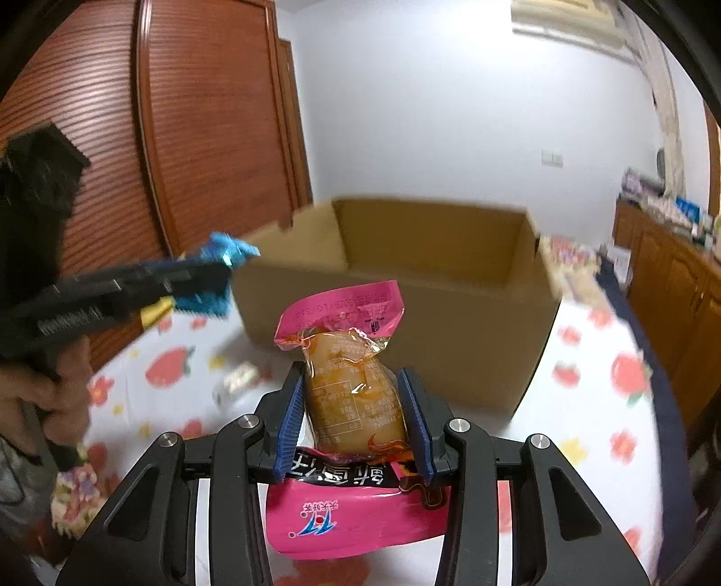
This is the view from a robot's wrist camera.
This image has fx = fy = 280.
- Euclidean the surface at [143, 252]–the surface at [136, 288]: 33.0 inches
- Euclidean the surface at [539, 396]–the surface at [266, 282]: 11.1 inches
- Euclidean the surface at [315, 194]–the surface at [440, 331]: 94.3 inches
- the surface at [266, 282] vs the surface at [440, 331] depth delta: 2.4 inches
- viewer distance to the surface at [315, 194]: 92.4 inches
- distant one of the surface at [539, 396], the surface at [136, 288]: the surface at [539, 396]
